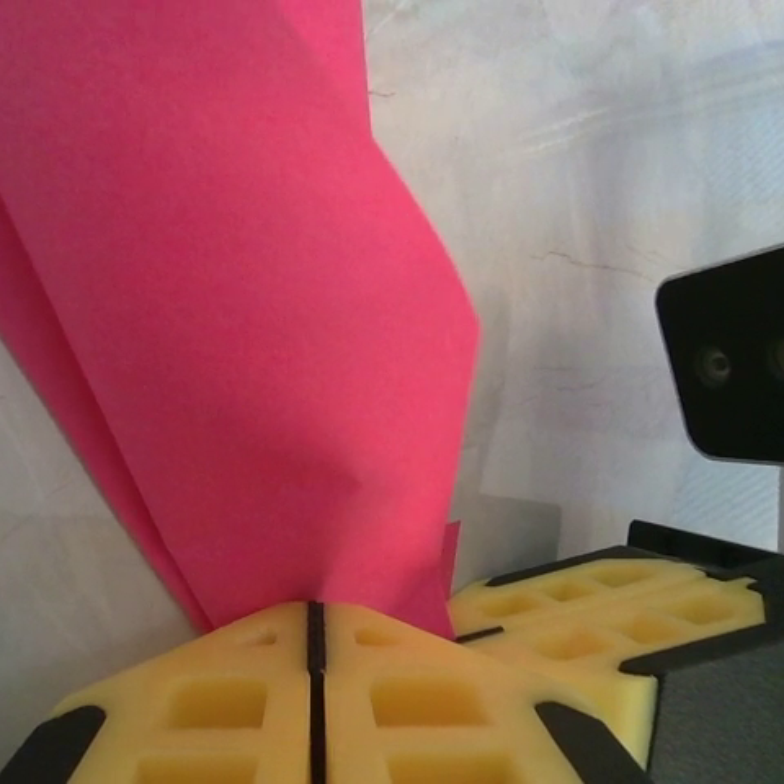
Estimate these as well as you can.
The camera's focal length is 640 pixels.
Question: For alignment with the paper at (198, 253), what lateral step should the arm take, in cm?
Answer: Maybe 1.4 cm to the left.

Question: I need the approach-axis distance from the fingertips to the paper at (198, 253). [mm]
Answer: 8 mm.

